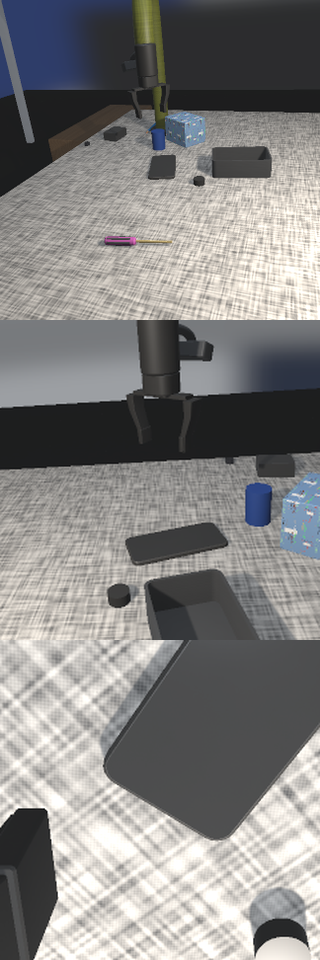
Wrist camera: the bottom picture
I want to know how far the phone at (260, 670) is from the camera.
10.5 inches from the camera.
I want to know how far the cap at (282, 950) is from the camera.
12.8 inches from the camera.
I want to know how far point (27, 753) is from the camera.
11.9 inches from the camera.
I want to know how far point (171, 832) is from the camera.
12.5 inches from the camera.
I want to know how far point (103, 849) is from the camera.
12.8 inches from the camera.
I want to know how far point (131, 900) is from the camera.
13.3 inches from the camera.
